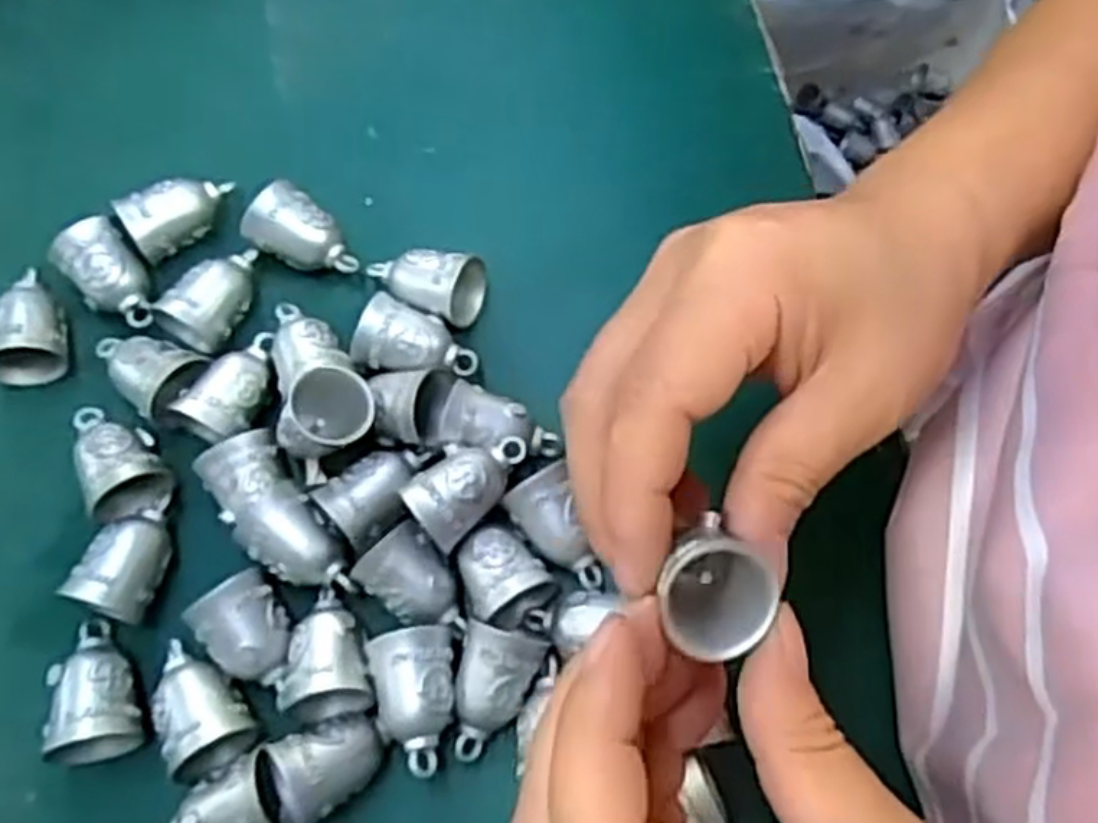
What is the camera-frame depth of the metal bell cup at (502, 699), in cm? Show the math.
Edges: (492, 625), (468, 761)
True size across the view ≈ 3.9 cm
Size in pixels = √((492 - 468)² + (761 - 625)²) = 138 px
Focal length ≈ 1020 px
Depth = focal length · true size / size in pixels = 1020 · 3.9 / 138 = 28.8 cm
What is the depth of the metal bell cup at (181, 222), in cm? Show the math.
Edges: (133, 246), (234, 185)
True size across the view ≈ 4.0 cm
Size in pixels = √((234 - 133)² + (246 - 185)²) = 118 px
Depth = focal length · true size / size in pixels = 1020 · 4.0 / 118 = 34.6 cm
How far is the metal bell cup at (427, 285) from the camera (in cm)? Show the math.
Edges: (372, 265), (477, 320)
True size across the view ≈ 4.0 cm
Size in pixels = √((477 - 372)² + (320 - 265)²) = 119 px
Depth = focal length · true size / size in pixels = 1020 · 4.0 / 119 = 34.3 cm
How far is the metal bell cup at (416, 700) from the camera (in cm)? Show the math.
Edges: (408, 625), (418, 778)
True size across the view ≈ 4.3 cm
Size in pixels = √((418 - 408)² + (778 - 625)²) = 153 px
Depth = focal length · true size / size in pixels = 1020 · 4.3 / 153 = 28.7 cm
